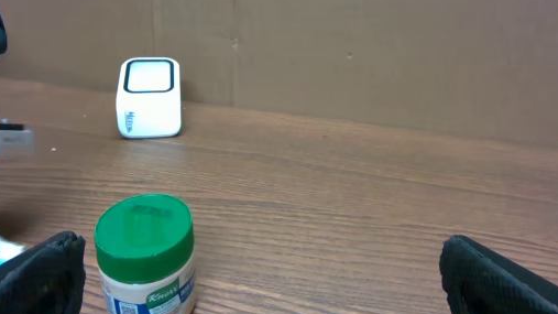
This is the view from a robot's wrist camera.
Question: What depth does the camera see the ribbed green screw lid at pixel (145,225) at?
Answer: Close to 9.7 in.

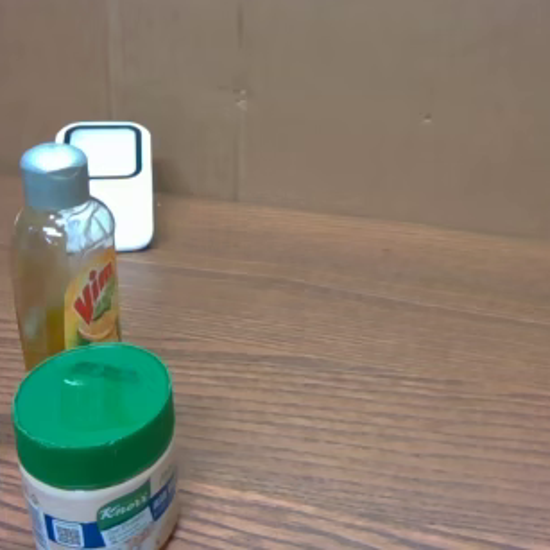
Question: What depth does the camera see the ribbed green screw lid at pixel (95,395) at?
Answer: Close to 9.7 in.

